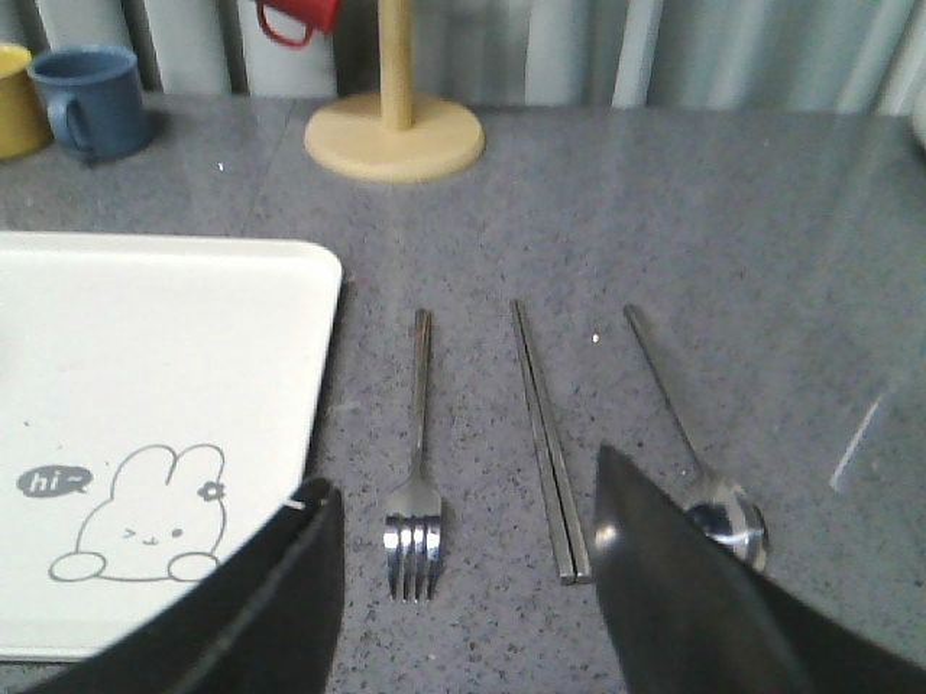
<question>How far does the arm still need to advance before the fingertips are even with the spoon located at (718, 505)? A rough figure will do.</question>
<answer>Around 18 cm to go.</answer>
<question>Could you tell me how far to the left or right the spoon located at (718, 505) is from the fingers? A rough figure will do.</question>
<answer>12 cm to the right, more or less.</answer>
<question>Quick check: fingertips to the fork located at (413, 506), along the approach axis, how far? A rough figure will do.</question>
<answer>Roughly 17 cm.</answer>
<question>does the gripper need to shift right to line up with the fork located at (413, 506)
Answer yes or no.</question>
<answer>no</answer>
